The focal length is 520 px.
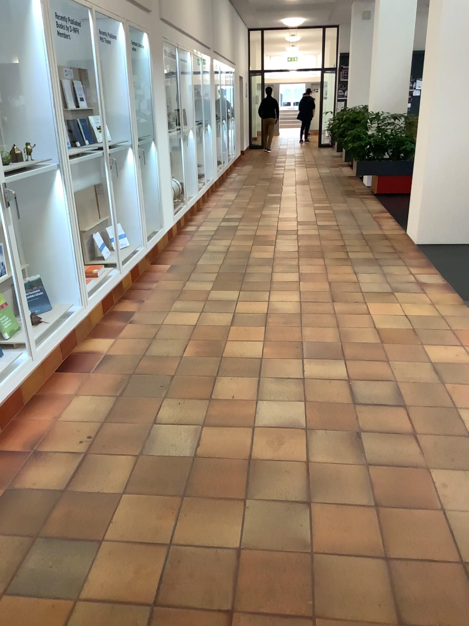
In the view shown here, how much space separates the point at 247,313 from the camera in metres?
3.92

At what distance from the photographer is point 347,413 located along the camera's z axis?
103 inches

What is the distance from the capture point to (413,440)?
2.39 metres

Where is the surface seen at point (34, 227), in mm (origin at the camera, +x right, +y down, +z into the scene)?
(-1126, -444, 2943)

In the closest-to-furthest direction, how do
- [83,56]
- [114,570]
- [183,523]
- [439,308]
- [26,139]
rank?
[114,570]
[183,523]
[26,139]
[439,308]
[83,56]

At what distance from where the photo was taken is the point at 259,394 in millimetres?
2834

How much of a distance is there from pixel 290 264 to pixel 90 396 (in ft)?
8.76

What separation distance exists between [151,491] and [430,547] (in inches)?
42.2

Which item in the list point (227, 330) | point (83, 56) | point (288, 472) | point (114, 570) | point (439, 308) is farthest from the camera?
point (83, 56)

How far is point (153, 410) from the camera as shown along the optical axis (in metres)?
2.70

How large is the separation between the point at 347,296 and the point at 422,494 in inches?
89.4

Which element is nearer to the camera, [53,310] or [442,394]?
[442,394]

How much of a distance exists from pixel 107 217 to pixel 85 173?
0.49 m

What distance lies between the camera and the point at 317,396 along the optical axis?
279cm

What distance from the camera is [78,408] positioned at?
8.96 feet

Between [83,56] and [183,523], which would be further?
[83,56]

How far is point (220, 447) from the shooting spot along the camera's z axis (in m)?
2.39

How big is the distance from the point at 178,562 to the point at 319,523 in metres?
0.54

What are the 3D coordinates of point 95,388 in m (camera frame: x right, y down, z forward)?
(-0.77, 0.46, 2.91)

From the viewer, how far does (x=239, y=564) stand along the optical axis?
1769 mm

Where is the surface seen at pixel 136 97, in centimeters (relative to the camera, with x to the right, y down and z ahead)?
(-89, -191, 477)

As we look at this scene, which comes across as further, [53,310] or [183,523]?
[53,310]

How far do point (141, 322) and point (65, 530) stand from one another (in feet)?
6.47
